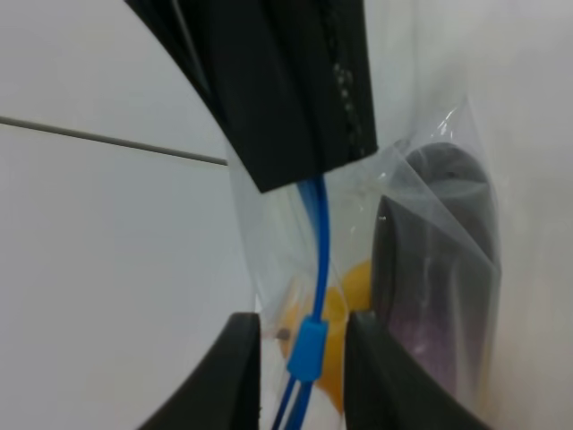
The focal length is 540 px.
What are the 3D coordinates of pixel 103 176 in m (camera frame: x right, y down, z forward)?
(-0.145, -0.032, 0.421)

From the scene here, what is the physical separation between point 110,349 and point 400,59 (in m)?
0.279

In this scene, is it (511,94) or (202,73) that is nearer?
(202,73)

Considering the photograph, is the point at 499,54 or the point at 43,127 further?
the point at 43,127

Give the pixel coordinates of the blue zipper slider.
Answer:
(306, 350)

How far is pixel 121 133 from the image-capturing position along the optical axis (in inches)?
17.23

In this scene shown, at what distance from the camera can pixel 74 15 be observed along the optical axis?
17.30 inches

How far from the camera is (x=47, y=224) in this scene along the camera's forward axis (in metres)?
0.394

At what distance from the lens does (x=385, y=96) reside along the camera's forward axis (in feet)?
0.929

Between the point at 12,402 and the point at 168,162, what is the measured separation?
20.5 centimetres

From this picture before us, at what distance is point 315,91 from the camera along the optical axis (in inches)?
3.62

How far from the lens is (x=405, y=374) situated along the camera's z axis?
9.2 cm

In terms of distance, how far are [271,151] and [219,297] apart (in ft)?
1.153

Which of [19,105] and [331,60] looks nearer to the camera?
[331,60]

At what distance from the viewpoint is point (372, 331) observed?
0.108m

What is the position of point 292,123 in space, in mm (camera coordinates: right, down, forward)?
(0, -17, 95)

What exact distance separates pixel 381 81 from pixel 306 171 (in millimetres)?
204

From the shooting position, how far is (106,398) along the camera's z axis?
0.382 metres
